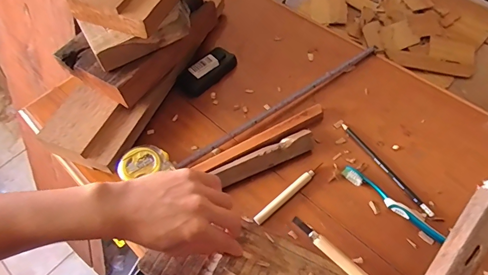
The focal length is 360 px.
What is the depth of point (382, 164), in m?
0.51
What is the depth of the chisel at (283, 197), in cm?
49.9
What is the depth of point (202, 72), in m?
0.60
